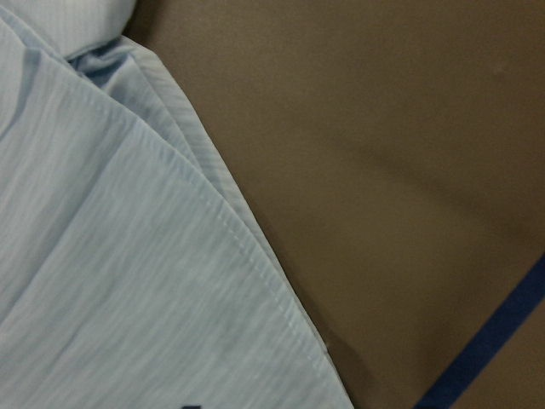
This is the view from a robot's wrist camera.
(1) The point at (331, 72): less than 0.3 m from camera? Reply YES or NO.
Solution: YES
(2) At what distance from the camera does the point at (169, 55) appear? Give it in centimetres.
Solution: That's 17.7 cm.
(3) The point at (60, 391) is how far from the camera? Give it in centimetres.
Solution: 17.5 cm, roughly.
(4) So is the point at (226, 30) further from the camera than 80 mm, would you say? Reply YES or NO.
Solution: YES
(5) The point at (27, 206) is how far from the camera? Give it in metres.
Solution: Roughly 0.180 m from the viewpoint.
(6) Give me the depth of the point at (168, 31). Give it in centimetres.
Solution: Somewhere near 17.8 cm.
